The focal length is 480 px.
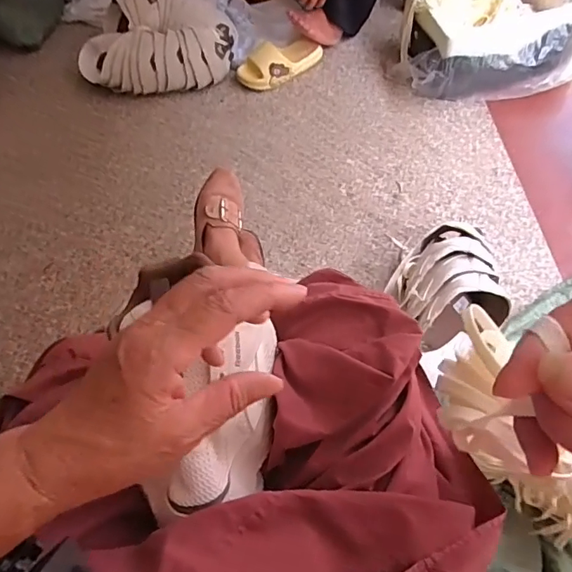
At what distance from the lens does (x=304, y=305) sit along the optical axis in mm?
454

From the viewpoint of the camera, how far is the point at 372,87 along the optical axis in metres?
1.27

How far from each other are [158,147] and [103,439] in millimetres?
1120

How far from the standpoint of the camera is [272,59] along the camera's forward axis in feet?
4.14

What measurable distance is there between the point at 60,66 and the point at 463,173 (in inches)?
45.34

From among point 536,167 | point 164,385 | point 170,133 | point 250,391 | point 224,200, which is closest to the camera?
point 164,385

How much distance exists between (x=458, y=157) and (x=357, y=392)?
0.88 m

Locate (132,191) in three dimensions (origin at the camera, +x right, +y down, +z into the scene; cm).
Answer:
(-36.4, -22.2, 115.5)

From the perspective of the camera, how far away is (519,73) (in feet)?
3.73

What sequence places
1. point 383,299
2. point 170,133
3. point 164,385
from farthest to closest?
1. point 170,133
2. point 383,299
3. point 164,385

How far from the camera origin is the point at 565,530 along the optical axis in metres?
0.55

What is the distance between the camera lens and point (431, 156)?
111.1cm

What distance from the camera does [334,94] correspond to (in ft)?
4.15

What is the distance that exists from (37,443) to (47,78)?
1430 mm

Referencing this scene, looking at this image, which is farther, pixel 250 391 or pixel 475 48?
pixel 475 48

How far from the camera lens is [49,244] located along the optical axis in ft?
3.58

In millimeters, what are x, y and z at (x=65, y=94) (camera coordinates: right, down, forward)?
(-598, -519, 1332)

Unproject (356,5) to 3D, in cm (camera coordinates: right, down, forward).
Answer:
(19.2, -75.8, 131.5)

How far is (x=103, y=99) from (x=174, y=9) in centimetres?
31.1

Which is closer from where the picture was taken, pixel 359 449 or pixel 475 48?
pixel 359 449

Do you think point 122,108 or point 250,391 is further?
point 122,108

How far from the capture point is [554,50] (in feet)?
3.64

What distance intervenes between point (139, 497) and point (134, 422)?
0.758 ft
